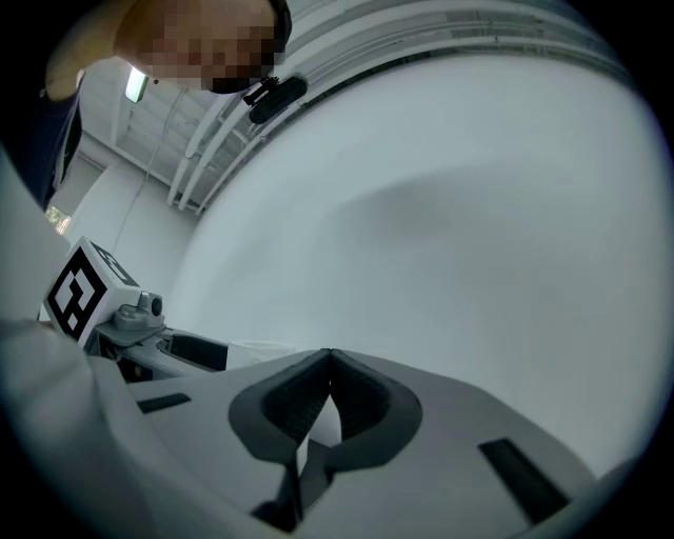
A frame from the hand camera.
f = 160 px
Looking through the camera, the wall at (452, 210) is about 14.3 centimeters away.
The camera sees the surface at (347, 176) at a depth of 25.8 centimeters.
Between the surface at (428, 345) and the surface at (467, 151), the more distant from the lens is the surface at (467, 151).
Between the surface at (331, 165) and the surface at (301, 148), the one lying at greater depth is the surface at (301, 148).
The estimated depth of the surface at (423, 224) from the camera is 15.5 centimeters.
In this image, the depth of the surface at (226, 219) is roughly 61.2 centimeters.
